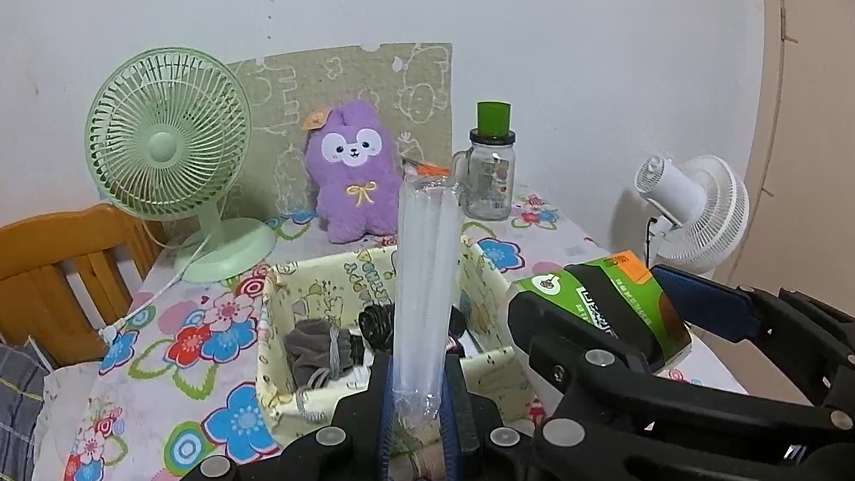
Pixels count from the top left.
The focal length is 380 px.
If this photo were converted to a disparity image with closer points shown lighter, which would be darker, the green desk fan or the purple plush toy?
the purple plush toy
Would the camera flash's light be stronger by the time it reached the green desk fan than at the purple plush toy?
yes
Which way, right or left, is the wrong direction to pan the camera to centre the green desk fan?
right
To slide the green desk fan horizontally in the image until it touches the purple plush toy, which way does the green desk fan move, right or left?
right
